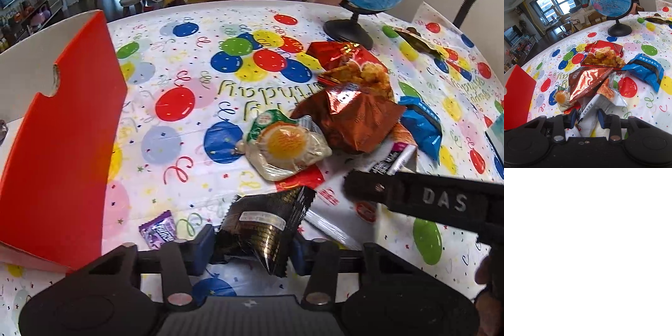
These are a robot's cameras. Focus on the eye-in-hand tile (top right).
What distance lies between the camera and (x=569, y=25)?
98.17 inches

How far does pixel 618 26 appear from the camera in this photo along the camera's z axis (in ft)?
1.01

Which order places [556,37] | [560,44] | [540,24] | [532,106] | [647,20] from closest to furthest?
[532,106], [647,20], [560,44], [556,37], [540,24]

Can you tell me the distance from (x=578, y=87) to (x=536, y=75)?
28.2 cm

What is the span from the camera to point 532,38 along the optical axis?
3.34 meters

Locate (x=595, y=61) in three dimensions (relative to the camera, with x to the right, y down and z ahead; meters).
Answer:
(0.015, -0.047, 0.199)

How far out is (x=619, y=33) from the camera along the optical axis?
29.6cm

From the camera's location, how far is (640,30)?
0.914ft

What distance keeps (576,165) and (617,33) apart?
35.9cm

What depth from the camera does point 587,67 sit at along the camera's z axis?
0.17 meters

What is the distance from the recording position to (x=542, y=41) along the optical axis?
132.33 inches

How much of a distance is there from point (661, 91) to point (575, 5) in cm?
485.2

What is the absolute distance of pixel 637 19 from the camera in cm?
30.8

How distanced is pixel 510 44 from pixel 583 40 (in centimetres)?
359.6

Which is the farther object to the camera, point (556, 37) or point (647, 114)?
point (556, 37)

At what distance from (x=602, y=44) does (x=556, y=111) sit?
0.19 metres

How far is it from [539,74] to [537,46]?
12.185 ft

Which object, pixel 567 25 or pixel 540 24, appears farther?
pixel 540 24

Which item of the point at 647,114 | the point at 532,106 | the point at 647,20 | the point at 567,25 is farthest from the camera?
the point at 567,25

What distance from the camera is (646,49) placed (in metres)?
0.22

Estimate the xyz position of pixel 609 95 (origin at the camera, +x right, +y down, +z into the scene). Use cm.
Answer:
(2.8, 1.6, 12.6)

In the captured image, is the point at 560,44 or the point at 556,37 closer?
the point at 560,44

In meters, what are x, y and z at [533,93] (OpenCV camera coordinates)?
(-0.189, 0.032, 0.299)
